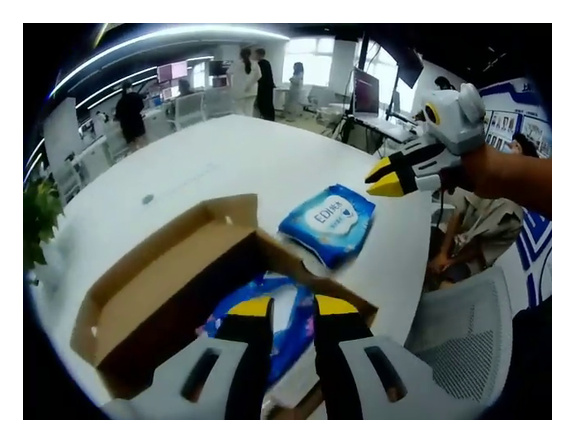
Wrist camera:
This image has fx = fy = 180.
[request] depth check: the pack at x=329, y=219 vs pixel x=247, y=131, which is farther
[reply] Pixel x=247, y=131
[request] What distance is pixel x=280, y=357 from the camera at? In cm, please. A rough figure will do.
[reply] 13 cm
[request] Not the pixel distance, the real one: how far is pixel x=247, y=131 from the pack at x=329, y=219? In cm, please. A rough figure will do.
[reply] 61 cm
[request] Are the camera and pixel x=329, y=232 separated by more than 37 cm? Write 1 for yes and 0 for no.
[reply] 0
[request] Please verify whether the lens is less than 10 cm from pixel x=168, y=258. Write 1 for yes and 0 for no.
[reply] 0
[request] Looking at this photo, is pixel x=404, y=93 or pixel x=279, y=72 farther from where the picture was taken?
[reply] Pixel x=279, y=72
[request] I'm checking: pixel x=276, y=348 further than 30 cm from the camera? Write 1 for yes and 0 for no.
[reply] 0
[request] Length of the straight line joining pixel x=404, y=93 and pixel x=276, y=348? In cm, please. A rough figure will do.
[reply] 448 cm
